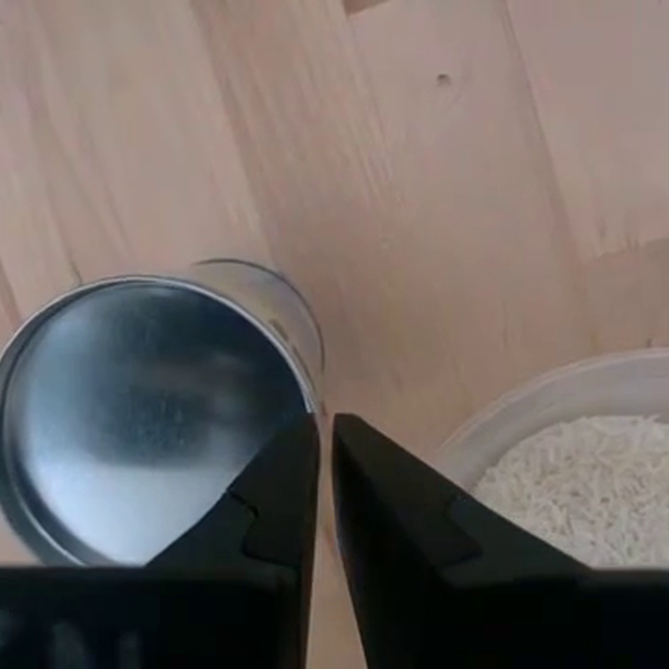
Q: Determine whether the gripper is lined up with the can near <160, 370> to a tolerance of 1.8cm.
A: No.
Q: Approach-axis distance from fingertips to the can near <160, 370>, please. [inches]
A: 0.6
